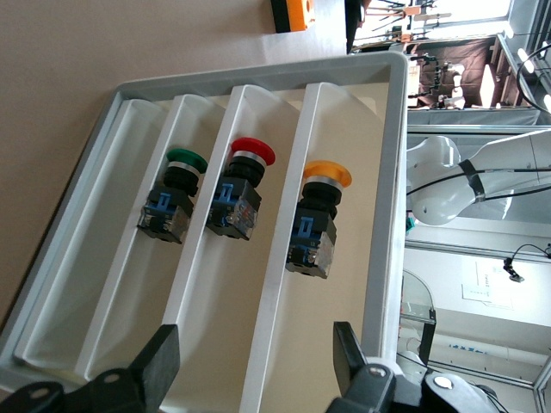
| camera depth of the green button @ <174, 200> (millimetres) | 274 |
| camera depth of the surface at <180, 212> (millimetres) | 275 |
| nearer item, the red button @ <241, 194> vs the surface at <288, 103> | red button @ <241, 194> |
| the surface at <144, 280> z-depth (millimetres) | 275 |
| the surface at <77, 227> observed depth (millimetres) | 295 |
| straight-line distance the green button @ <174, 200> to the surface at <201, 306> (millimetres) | 89 |
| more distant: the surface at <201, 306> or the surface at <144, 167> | surface at <144, 167> |
